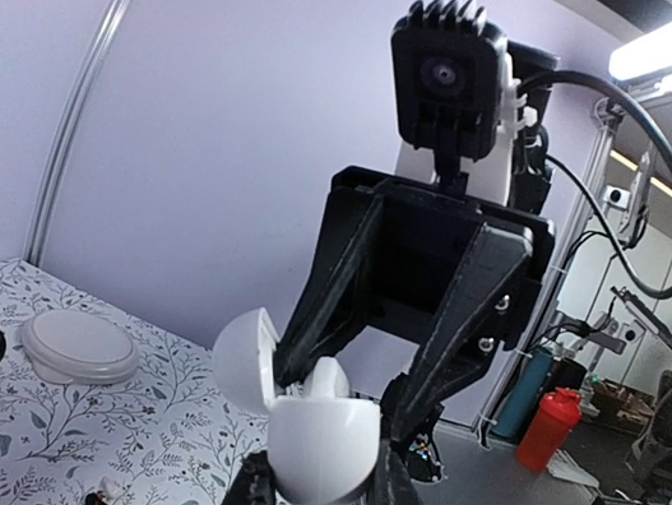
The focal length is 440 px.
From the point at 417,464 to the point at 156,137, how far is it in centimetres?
74.7

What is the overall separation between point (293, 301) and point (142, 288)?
306 mm

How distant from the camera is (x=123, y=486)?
0.36 metres

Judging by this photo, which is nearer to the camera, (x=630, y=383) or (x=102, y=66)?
(x=102, y=66)

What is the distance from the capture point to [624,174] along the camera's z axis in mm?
3299

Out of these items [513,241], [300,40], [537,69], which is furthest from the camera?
[300,40]

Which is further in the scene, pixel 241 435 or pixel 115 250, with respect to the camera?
pixel 115 250

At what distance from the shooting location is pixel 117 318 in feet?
2.36

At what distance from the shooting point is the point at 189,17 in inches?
29.15

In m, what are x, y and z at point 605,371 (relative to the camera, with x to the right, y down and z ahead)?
(2.759, 1.214, 3.764)

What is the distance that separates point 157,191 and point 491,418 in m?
0.82

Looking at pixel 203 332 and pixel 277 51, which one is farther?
pixel 203 332

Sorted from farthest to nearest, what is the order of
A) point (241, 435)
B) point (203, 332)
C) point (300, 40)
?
point (203, 332), point (300, 40), point (241, 435)

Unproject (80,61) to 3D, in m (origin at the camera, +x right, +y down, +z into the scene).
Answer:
(-0.512, -0.386, 0.715)

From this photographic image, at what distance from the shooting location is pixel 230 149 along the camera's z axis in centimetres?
77.2

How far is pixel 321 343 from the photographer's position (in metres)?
0.15

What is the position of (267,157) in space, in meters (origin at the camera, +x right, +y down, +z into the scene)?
(-0.125, -0.173, 0.774)

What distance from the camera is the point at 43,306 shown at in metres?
0.62

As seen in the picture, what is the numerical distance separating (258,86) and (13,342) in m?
0.60

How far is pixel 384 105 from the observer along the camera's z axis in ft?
2.50

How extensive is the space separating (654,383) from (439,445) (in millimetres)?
4583

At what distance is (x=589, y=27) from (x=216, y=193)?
851 millimetres

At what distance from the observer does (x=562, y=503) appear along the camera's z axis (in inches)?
24.80
